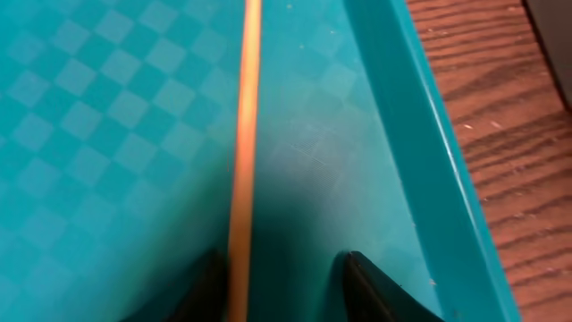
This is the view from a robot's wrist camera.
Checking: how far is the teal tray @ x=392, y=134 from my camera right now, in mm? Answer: Maybe 107mm.
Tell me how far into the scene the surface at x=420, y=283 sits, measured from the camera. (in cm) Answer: Its depth is about 10cm.
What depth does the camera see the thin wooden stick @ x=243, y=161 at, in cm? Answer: 10cm, roughly.
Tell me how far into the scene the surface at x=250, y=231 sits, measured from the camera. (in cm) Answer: Around 10cm.
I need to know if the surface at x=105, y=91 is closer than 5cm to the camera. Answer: Nope
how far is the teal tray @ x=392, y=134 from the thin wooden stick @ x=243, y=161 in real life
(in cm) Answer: Just about 6cm.
